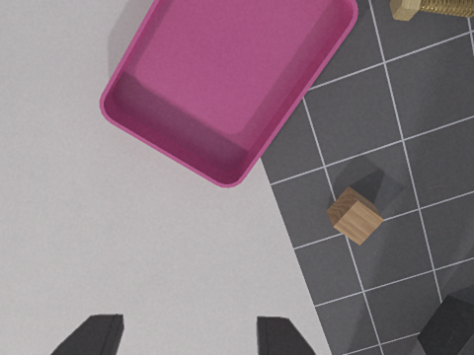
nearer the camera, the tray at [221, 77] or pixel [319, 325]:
The tray at [221, 77].
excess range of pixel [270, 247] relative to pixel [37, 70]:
2 in.
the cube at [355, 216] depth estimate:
13 in.
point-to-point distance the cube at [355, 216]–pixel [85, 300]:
9 in.
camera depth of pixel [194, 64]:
12 in.
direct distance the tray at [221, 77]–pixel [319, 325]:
9 in.
